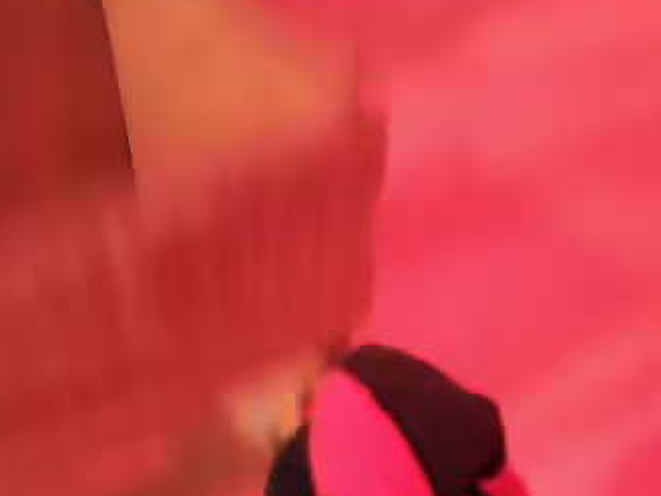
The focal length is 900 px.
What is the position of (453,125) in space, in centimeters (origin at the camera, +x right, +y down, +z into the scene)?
(5.7, -5.7, 42.2)

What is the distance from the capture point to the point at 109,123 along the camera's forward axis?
279 millimetres

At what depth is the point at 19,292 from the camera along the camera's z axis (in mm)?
144

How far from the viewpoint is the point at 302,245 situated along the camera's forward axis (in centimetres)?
18.1

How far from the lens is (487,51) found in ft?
1.510

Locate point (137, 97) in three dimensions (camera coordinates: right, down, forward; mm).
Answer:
(-54, -42, 262)

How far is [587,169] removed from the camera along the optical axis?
0.406 meters

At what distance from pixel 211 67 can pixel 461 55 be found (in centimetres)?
26.6

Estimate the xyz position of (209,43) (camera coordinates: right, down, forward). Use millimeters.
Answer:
(-27, -46, 210)

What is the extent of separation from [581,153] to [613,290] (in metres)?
0.079

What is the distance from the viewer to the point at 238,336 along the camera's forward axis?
187 millimetres

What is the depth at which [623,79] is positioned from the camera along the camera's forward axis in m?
0.448

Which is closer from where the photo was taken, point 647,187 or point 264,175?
point 264,175

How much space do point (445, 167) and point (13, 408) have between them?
0.899 ft

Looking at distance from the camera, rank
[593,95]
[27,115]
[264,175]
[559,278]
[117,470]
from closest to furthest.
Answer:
[264,175] → [117,470] → [27,115] → [559,278] → [593,95]

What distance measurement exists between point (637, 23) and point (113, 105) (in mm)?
313

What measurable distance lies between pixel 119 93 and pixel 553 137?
221 mm

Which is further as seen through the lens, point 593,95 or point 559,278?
point 593,95

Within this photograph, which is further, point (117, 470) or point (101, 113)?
point (101, 113)

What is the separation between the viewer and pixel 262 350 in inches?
7.72

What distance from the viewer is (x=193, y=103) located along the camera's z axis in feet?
0.762

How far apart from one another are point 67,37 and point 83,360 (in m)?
0.122

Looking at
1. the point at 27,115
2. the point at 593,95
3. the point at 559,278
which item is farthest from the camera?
the point at 593,95
